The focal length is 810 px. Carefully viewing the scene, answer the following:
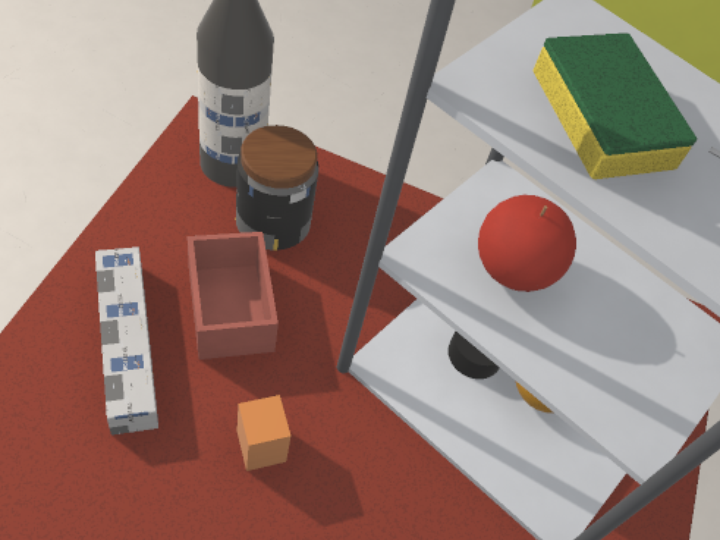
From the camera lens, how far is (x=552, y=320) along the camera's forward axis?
66.2 centimetres

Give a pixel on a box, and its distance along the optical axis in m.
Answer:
(125, 342), 0.771 m

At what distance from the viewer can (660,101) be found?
1.646 feet

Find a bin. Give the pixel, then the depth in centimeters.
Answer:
(232, 295), 85.9 centimeters

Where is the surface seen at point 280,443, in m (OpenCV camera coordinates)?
(-0.071, 0.157, 0.723)

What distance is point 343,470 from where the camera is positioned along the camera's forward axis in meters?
0.767

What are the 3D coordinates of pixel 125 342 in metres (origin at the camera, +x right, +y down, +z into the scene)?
(-0.222, 0.069, 0.771)

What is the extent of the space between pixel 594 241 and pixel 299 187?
29.9 centimetres

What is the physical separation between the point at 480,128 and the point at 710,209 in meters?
0.152

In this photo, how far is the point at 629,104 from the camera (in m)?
0.496

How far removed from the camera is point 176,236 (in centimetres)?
89.5

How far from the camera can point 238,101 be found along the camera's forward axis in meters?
0.840

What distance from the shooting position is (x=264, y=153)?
2.706 feet

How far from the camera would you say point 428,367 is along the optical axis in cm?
83.7

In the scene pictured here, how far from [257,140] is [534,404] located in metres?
0.388

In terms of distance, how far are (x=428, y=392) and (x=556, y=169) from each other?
0.380 m
